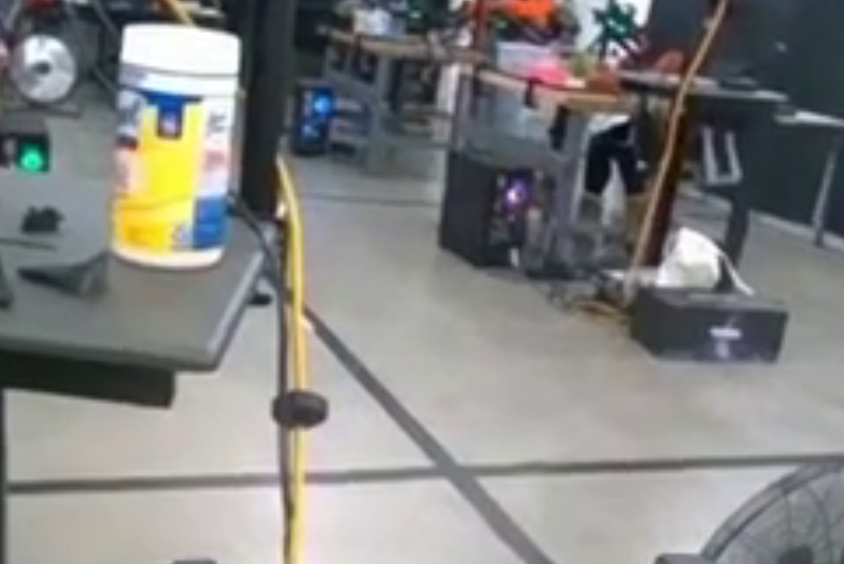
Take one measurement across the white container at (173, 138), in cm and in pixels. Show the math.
Physical size ≈ 10.5 cm
Edge pixels: (116, 144), (231, 150)
Size in pixels = √((231 - 116)² + (150 - 144)²) = 115 px
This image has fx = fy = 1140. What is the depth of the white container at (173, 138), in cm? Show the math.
Distance = focal length · physical size / size in pixels = 1140 · 10.5 / 115 = 104.1 cm
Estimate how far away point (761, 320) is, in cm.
421.0
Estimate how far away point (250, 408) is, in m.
3.35
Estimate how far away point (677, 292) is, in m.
4.29
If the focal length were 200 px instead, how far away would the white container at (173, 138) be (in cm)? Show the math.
Distance = focal length · physical size / size in pixels = 200 · 10.5 / 115 = 18.3 cm
